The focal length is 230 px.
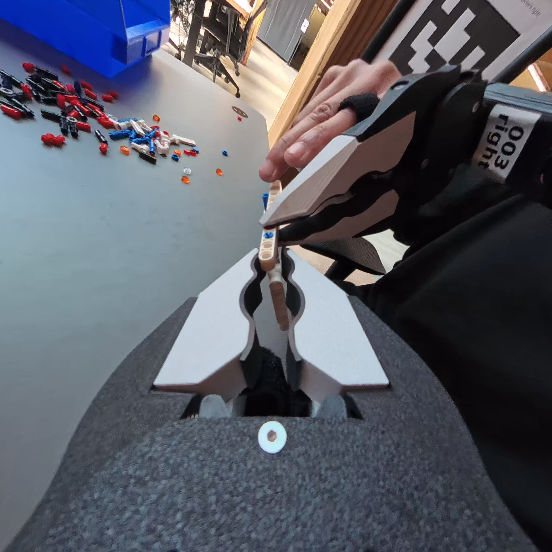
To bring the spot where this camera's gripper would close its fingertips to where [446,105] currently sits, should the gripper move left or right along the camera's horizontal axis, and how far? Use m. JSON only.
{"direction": "right", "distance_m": 0.094}

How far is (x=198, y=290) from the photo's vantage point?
0.18 meters

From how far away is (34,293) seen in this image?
127 mm

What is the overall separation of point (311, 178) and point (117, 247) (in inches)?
5.69

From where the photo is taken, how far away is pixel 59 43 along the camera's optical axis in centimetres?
26.2

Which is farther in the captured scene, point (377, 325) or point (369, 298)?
point (369, 298)

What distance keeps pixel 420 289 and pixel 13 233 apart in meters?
0.41

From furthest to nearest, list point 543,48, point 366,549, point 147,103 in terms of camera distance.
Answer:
point 543,48 > point 147,103 > point 366,549

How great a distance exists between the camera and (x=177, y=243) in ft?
0.65

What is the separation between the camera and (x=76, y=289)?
0.14m

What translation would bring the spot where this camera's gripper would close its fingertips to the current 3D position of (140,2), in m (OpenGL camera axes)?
(-0.212, 0.413, -0.209)

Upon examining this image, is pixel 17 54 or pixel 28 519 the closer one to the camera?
pixel 28 519

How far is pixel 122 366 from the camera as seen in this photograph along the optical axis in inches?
2.69

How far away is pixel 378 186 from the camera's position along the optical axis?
0.496 ft

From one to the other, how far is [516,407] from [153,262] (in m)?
0.33

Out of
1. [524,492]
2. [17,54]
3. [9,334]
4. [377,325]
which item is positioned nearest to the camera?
[377,325]

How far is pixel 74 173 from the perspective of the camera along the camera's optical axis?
0.18 metres

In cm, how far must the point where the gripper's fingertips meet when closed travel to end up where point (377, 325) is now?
8.5

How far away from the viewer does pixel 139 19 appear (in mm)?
374

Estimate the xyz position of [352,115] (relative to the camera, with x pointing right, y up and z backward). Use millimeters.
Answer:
(44, 93, -134)

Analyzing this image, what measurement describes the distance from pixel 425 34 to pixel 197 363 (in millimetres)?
658

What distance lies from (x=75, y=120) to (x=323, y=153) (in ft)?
0.79

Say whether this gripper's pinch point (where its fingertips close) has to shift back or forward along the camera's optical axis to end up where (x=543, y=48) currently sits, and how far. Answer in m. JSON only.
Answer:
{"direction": "forward", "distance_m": 0.206}

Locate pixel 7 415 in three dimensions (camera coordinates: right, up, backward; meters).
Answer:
(-0.114, -0.059, -0.099)

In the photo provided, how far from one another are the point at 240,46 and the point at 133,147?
3.28 m

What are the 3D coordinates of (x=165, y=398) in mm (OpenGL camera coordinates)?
(-29, -32, -60)
